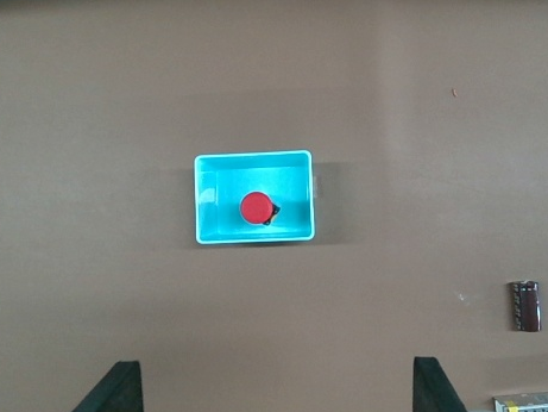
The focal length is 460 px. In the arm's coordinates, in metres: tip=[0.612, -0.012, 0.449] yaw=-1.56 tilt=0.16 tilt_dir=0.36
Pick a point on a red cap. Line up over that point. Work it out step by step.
Red cap: pixel (256, 207)
Where the gripper would land: (322, 263)
Error right in the picture ≈ -0.074 m
Error up in the picture ≈ 0.073 m
Picture right, in the arm's axes = (cos(yaw), sin(yaw)) = (cos(-1.56), sin(-1.56)) = (0.011, -1.000)
Picture up, in the arm's axes = (-sin(yaw), cos(yaw)) = (1.000, 0.011)
Move = error right × picture right + error up × picture up = -0.074 × (0.011, -1.000) + 0.073 × (1.000, 0.011) = (0.072, 0.075) m
Goal = tip + move = (0.612, -0.012) + (0.072, 0.075) = (0.684, 0.063) m
Distance to move = √(0.072² + 0.075²) = 0.104 m
Lined up before moving (within 0.02 m)? 0.104 ≥ 0.02, so no
